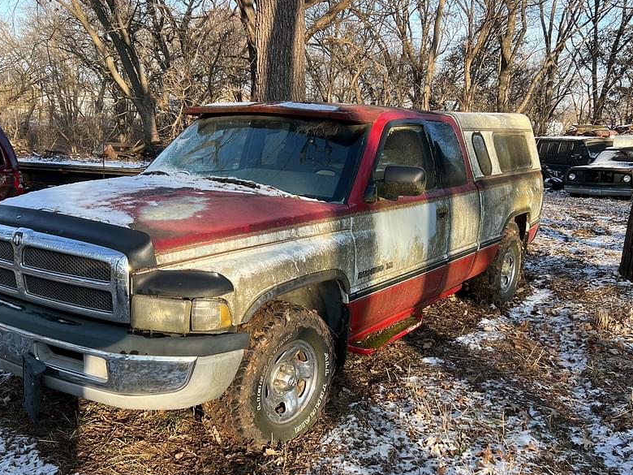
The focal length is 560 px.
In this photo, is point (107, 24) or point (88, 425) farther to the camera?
point (107, 24)

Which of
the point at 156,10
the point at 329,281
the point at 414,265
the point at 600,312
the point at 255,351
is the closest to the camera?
the point at 255,351

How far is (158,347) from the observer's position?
8.65 ft

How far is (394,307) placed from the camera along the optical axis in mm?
4327

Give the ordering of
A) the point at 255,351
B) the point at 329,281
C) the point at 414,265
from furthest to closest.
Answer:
the point at 414,265, the point at 329,281, the point at 255,351

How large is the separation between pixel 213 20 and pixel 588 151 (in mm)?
13617

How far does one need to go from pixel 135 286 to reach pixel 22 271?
2.41 feet

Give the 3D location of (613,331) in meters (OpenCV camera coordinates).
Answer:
(2.85, 0.90, 5.36)

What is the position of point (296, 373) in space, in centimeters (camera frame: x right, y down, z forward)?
(-12, 85, 345)

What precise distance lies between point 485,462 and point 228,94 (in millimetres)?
21424

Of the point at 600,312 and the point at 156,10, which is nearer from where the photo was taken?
the point at 600,312

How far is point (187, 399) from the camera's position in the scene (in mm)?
2714

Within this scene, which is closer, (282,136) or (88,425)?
(88,425)

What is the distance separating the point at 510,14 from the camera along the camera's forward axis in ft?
89.9

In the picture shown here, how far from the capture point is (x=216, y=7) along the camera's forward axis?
1796 cm

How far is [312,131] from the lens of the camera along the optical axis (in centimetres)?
411

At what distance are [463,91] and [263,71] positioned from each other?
22.7 meters

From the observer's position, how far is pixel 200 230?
2872 mm

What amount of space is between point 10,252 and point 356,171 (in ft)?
7.02

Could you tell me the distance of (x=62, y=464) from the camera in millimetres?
3092

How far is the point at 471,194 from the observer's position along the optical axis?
524 centimetres

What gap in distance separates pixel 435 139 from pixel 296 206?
6.47 feet

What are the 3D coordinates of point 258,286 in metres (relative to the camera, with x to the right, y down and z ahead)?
(-0.31, 0.26, 3.01)
